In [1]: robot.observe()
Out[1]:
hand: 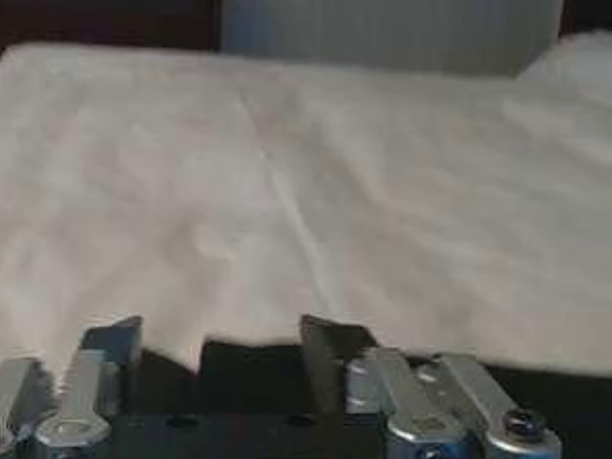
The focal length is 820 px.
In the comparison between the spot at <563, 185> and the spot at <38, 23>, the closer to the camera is the spot at <563, 185>.
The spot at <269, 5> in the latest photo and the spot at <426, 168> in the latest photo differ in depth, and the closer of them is the spot at <426, 168> in the latest photo.
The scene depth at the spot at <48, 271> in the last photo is 20 inches.
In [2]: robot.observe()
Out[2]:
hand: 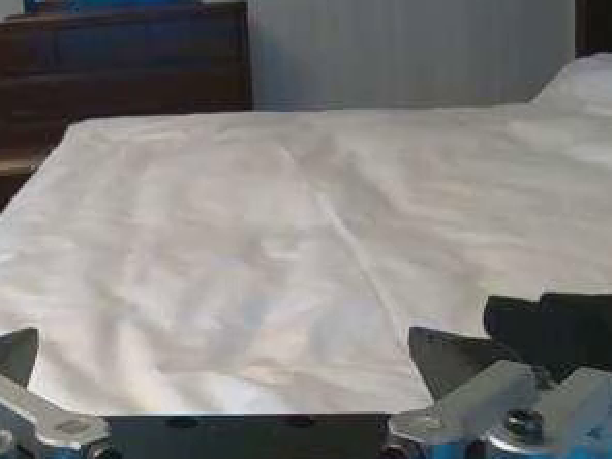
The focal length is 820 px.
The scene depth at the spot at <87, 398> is 20 inches.
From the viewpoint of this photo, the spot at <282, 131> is 57 inches away.
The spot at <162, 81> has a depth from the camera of 123 inches.
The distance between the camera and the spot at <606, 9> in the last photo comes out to 147 inches.
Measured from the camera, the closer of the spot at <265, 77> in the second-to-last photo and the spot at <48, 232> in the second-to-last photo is the spot at <48, 232> in the second-to-last photo.
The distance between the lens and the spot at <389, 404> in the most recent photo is 20 inches.
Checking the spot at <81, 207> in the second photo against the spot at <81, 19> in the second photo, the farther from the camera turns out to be the spot at <81, 19> in the second photo.
